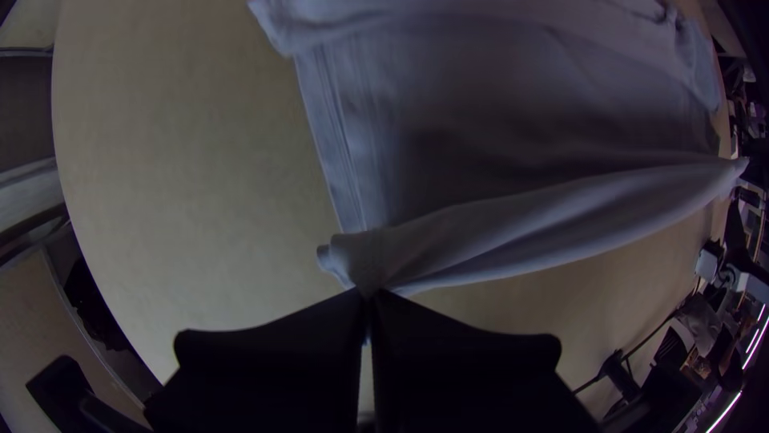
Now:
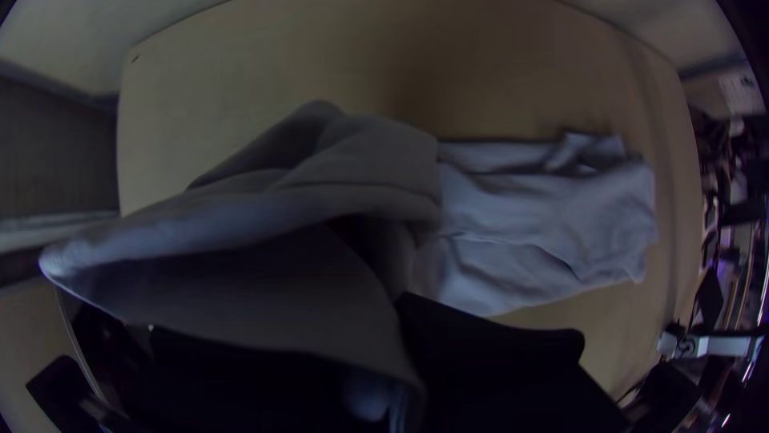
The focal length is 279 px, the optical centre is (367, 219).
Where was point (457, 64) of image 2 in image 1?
out of view
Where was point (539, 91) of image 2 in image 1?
out of view
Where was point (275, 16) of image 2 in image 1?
out of view
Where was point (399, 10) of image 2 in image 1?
out of view
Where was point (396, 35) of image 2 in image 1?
out of view
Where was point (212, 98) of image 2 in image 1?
out of view
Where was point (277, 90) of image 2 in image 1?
out of view
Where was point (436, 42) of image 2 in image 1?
out of view
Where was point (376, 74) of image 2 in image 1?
out of view
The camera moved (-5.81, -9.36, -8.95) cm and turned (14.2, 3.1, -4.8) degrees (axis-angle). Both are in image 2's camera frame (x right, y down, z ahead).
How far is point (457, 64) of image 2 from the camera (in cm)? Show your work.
Match in image 1: out of view, so can't triangulate
Depth ≈ 26.1 cm
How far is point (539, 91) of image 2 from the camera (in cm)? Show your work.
Match in image 1: out of view, so can't triangulate
Depth ≈ 26.7 cm
